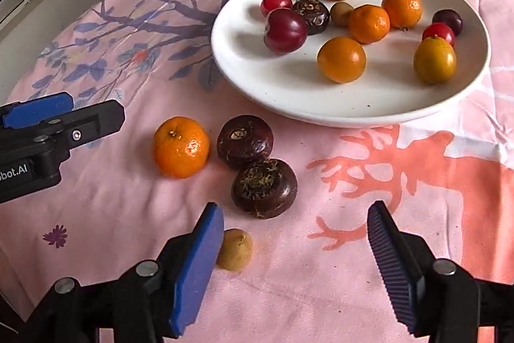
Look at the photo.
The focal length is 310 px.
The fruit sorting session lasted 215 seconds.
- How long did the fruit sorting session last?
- The session lasted 215 seconds.
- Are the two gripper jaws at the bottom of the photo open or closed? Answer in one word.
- Open
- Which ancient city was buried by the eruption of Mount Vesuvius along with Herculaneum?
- Pompeii
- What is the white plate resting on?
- A pink patterned tablecloth
- check: width of the dark red plum located at (284, 31) < 0.6 in?
- no
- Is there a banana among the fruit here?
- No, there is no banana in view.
